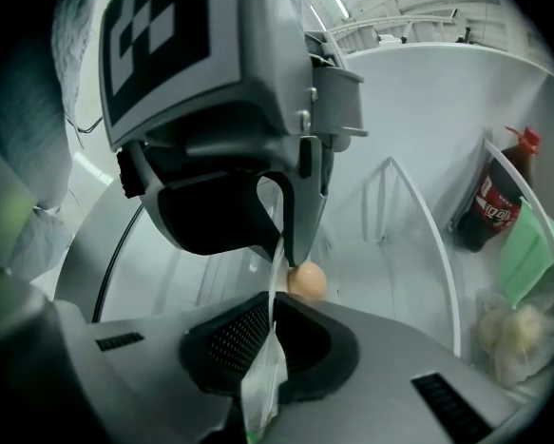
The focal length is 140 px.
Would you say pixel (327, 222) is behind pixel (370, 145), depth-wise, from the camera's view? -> yes
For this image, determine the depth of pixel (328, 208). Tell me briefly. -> 29.7 centimeters.
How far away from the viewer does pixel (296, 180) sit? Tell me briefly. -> I'd estimate 10.2 centimeters.
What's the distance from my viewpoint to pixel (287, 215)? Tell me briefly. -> The camera is 11.5 centimeters from pixel (287, 215).
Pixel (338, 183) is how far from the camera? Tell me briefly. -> About 23.8 centimeters from the camera.
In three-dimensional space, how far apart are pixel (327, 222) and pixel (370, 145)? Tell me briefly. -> Straight line: 20.0 centimeters.
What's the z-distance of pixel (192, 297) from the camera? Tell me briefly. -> The camera is 19.1 centimeters from pixel (192, 297).
